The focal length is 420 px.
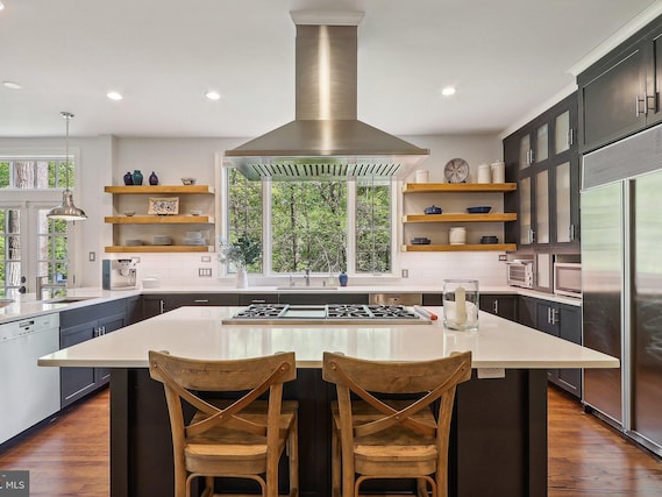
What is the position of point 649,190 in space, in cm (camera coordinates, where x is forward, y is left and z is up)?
(257, -192, 35)

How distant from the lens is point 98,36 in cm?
269

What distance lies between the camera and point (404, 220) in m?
4.95

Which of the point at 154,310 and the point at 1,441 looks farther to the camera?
the point at 154,310

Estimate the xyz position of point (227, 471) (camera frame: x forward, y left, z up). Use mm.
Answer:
(1394, 347, -748)

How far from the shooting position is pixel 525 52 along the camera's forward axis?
3025mm

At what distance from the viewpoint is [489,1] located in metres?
2.39

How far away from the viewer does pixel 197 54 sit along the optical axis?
296 centimetres

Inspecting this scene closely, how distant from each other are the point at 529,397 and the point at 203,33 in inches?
108

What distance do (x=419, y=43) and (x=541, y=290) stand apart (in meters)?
2.81

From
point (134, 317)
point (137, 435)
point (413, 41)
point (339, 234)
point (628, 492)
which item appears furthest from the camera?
point (339, 234)

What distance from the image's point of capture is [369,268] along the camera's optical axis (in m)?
5.17

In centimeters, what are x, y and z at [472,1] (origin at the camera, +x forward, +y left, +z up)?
(239, -80, 139)

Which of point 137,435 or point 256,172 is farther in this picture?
point 256,172

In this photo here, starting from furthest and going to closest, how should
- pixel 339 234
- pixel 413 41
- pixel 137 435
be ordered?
pixel 339 234
pixel 413 41
pixel 137 435

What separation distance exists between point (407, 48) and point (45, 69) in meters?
2.72

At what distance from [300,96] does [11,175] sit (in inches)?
183

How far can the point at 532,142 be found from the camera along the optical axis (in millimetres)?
4368

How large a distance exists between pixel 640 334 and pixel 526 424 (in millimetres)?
1471

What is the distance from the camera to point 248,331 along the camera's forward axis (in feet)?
6.71

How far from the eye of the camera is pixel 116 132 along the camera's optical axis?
483 cm

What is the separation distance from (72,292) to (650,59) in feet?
16.7

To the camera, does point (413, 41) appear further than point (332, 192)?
No
